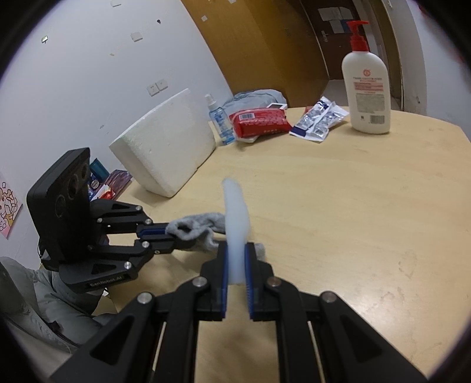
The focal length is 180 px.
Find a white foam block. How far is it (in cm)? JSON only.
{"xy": [168, 144], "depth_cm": 31.7}
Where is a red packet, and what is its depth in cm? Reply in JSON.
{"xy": [259, 121], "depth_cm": 32.6}
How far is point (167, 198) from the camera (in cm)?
35.8
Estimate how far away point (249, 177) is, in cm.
29.0
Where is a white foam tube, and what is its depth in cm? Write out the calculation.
Location: (235, 212)
Edge pixels: (225, 231), (249, 229)
Apparent size = √((249 − 225)² + (231 − 229)²) = 24 px
Physical size ≈ 1.8 cm
Distance = focal length × physical size ÷ apparent size = 180 × 1.8 ÷ 24 = 13.5 cm
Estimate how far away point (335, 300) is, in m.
0.06
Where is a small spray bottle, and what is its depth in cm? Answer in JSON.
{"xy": [219, 122], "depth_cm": 38.2}
